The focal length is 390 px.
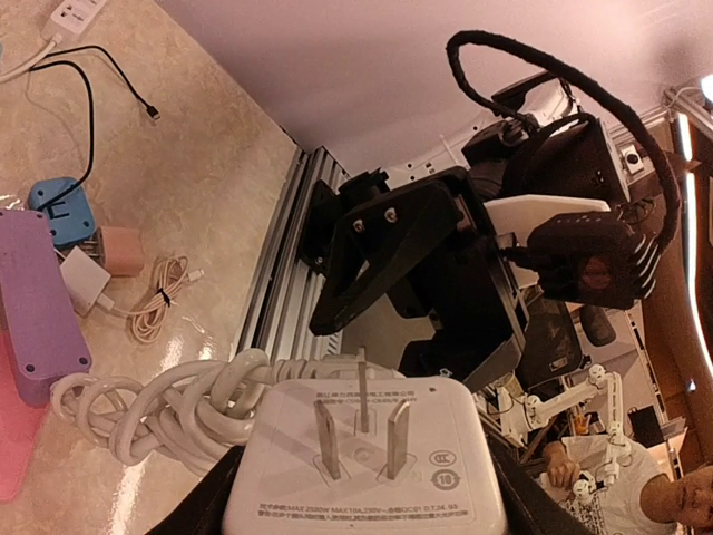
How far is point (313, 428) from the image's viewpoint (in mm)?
88

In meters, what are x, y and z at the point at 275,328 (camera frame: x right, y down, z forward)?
(-0.102, 0.075, 0.481)

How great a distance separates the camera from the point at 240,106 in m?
0.600

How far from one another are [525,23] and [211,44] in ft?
1.869

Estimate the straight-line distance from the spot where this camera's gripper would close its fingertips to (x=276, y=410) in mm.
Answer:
26

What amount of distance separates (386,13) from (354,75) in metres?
0.131

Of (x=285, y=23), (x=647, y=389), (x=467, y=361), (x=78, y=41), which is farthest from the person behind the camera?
(x=647, y=389)

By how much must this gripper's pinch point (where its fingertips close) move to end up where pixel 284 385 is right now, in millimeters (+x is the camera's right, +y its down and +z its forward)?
(-22, -18, 12)

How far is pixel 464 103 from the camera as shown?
2.254 ft

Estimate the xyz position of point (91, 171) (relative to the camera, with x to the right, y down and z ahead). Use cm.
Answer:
(-27.1, -9.9, 33.1)

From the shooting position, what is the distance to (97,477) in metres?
0.232

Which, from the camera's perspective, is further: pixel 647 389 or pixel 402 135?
pixel 647 389

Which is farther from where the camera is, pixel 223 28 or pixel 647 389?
pixel 647 389

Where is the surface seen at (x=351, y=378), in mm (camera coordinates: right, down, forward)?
(-2, 30, 105)

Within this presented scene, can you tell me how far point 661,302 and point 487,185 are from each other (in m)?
5.113

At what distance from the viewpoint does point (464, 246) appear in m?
0.183

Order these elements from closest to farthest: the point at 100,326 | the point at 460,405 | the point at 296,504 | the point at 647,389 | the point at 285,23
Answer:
the point at 296,504 < the point at 460,405 < the point at 100,326 < the point at 285,23 < the point at 647,389

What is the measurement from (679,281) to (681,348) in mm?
884

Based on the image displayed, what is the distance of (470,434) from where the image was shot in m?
0.083

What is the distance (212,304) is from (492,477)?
0.389 m

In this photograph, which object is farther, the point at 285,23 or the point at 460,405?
the point at 285,23

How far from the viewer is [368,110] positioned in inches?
28.27

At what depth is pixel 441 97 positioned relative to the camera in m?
0.684

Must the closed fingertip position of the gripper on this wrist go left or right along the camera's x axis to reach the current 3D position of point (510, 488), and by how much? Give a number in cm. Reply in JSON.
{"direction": "right", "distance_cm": 3.1}

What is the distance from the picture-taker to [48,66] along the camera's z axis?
30.4cm

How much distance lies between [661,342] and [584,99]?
4904 mm

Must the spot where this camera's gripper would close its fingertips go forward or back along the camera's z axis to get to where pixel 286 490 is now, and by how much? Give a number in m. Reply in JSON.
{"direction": "back", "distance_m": 0.023}
